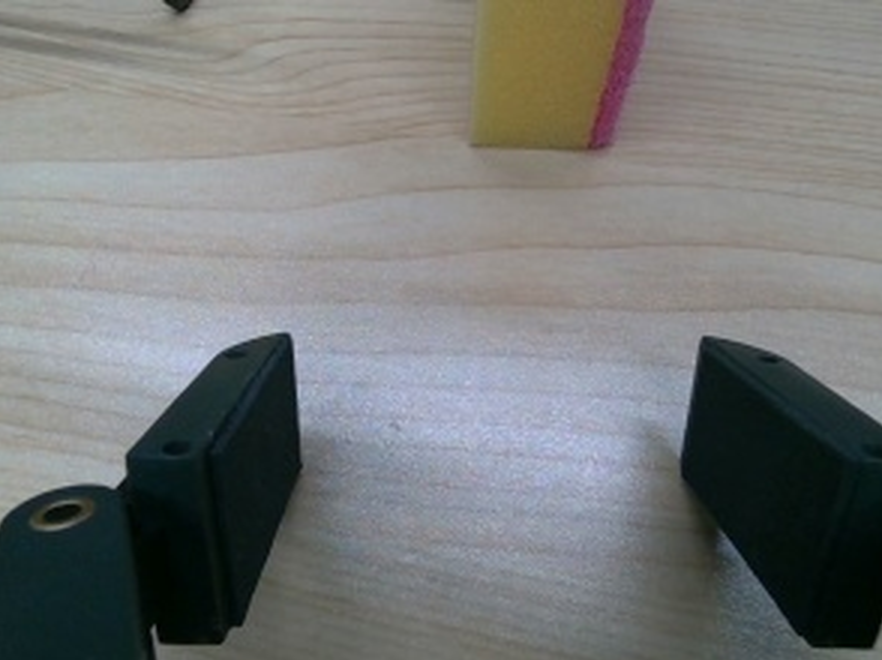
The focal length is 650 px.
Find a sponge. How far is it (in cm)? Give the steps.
Position in the image: (559, 46)
Opposite edges: (474, 69), (630, 75)
Apparent span = sqrt((630 - 474)^2 + (75 - 69)^2) = 156 px
Real span ≈ 2.9 cm
Depth = focal length * real span / apparent span = 650 * 2.9 / 156 = 12.1 cm
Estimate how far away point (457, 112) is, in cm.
14.6
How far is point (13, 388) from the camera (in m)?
0.11
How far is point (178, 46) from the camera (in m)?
0.16
